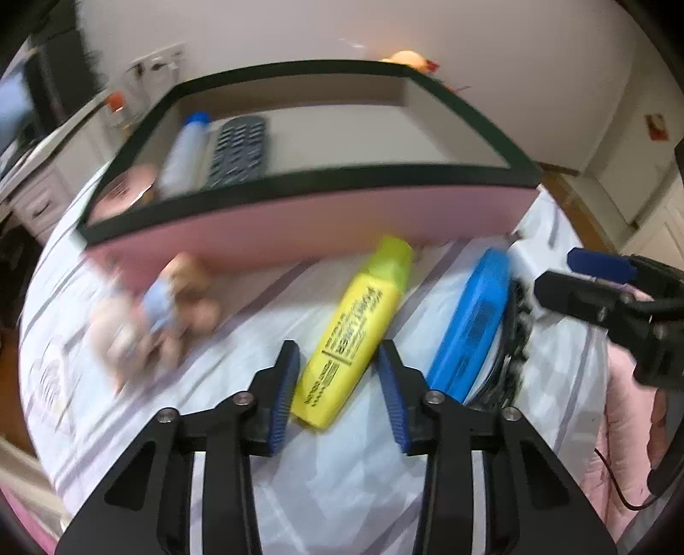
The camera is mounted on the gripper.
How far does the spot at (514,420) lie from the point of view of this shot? about 2.4 inches
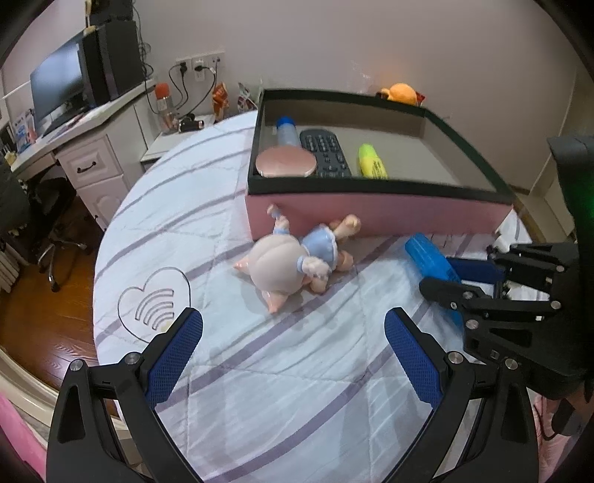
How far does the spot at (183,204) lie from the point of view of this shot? about 7.8 inches
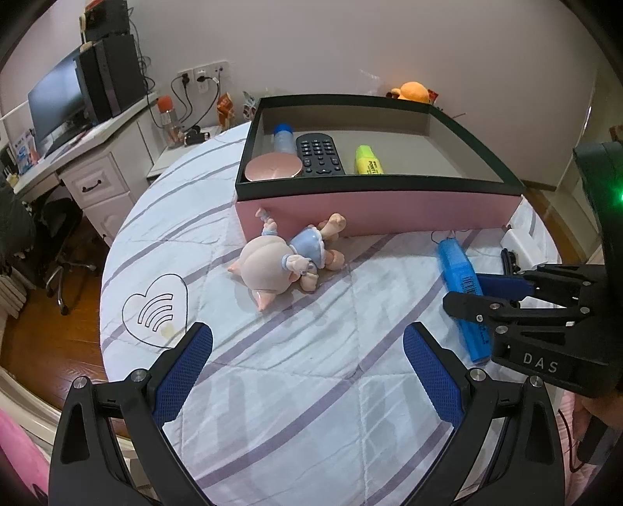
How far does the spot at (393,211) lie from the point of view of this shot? about 7.0 inches
